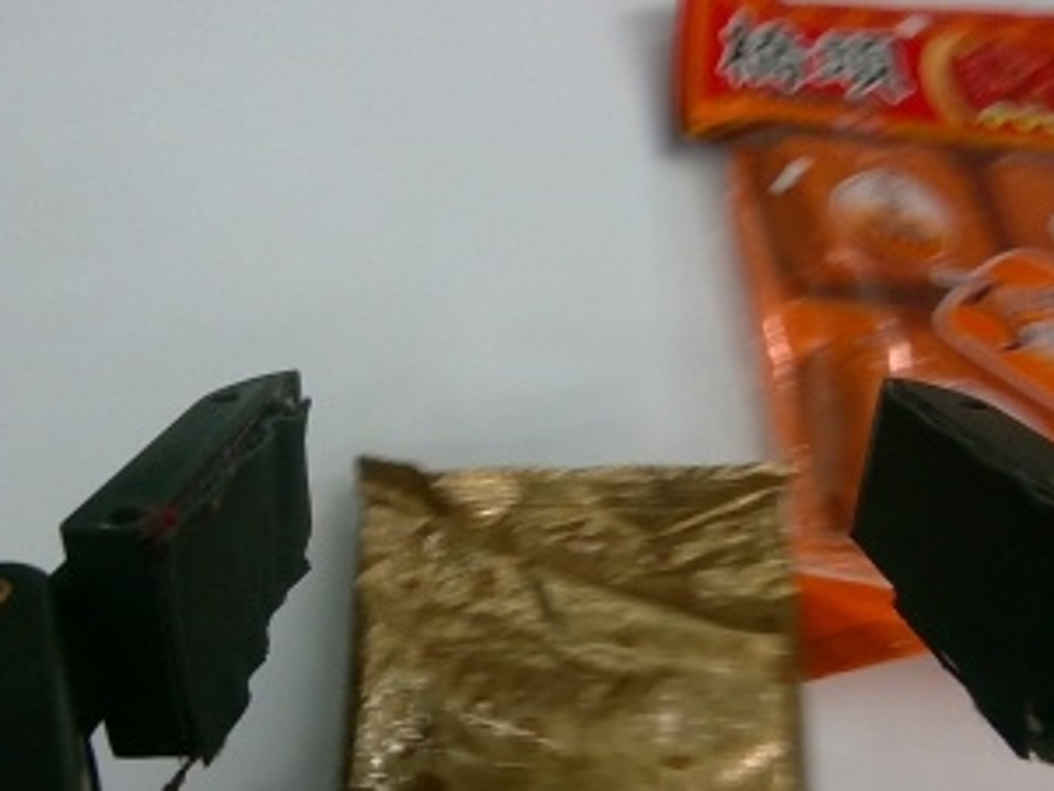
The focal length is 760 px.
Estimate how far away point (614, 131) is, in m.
0.26
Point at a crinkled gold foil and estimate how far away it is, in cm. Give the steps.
Pixel: (579, 649)
Endpoints: (358, 638), (793, 638)
Span in the image = 793 − 358 = 435 px
Physical span ≈ 8.3 cm
Depth = focal length × physical span ÷ span in the image = 760 × 8.3 ÷ 435 = 14.5 cm
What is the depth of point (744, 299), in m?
0.22
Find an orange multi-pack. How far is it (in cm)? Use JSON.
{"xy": [975, 246], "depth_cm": 21.4}
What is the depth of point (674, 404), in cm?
20.2
